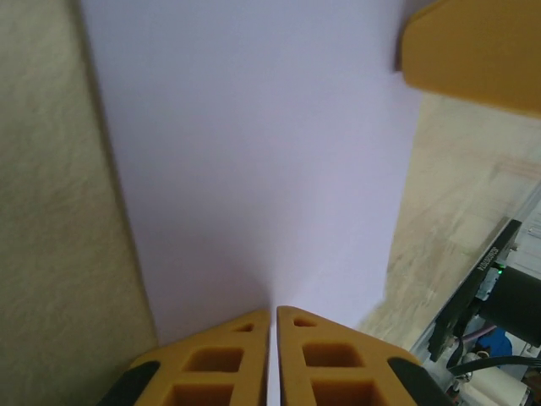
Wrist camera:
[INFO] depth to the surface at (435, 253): 201 mm
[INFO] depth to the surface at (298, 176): 81 mm
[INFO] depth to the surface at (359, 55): 79 mm
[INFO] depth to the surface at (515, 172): 287 mm
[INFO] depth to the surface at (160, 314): 67 mm
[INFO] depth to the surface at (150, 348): 68 mm
